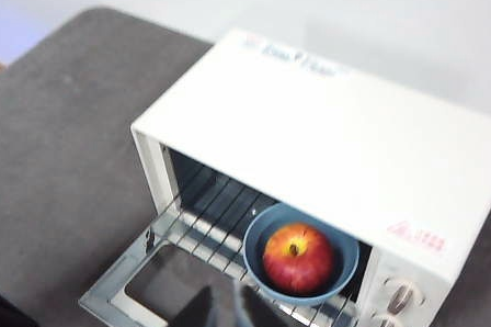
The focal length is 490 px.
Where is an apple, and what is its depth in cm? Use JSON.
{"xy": [299, 257], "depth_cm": 49.5}
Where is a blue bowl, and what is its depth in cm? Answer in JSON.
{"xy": [280, 214], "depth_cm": 53.9}
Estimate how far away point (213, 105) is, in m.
0.550
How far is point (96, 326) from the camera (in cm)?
62.3
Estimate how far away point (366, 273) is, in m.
0.493
